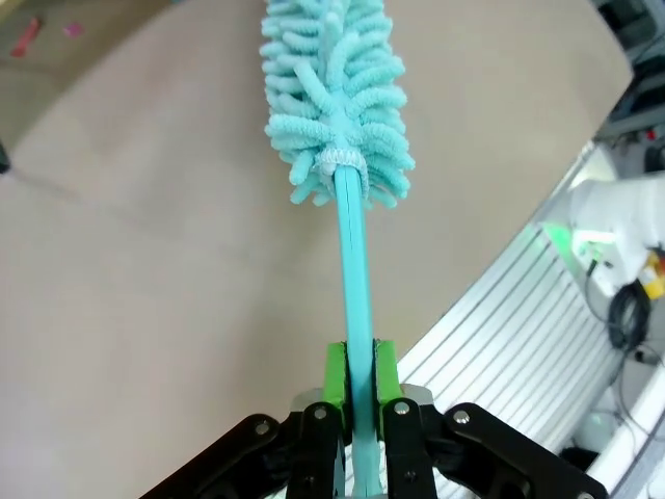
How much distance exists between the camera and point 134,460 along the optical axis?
292 mm

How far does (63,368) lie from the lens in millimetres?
276

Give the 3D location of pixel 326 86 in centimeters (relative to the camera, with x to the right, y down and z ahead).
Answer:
(-0.5, -6.5, 13.5)

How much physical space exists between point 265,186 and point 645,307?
2.671 feet

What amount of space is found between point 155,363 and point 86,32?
33.5 cm

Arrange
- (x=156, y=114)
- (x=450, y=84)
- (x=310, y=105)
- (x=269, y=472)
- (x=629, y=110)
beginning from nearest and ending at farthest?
(x=269, y=472)
(x=310, y=105)
(x=156, y=114)
(x=450, y=84)
(x=629, y=110)

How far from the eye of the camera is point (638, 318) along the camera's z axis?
0.62 m

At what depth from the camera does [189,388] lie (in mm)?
306

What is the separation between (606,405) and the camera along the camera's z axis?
599mm

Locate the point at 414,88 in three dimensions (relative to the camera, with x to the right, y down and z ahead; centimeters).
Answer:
(7.6, -16.9, 35.1)

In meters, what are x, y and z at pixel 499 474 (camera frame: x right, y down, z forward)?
(0.043, 0.058, 0.082)

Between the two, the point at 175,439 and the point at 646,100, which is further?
the point at 646,100

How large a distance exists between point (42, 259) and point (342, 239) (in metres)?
0.30

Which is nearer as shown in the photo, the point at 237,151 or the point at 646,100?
the point at 237,151

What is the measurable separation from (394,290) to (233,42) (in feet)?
0.93

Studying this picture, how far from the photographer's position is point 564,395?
1.935 ft

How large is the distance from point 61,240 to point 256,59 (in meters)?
0.24

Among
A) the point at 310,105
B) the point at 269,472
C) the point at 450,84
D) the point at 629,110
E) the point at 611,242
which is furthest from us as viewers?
the point at 629,110

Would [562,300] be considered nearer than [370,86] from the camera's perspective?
No

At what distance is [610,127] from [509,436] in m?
1.99

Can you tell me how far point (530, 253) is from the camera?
0.56 meters

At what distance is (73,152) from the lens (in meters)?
0.28

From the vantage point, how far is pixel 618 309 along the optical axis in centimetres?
60.8
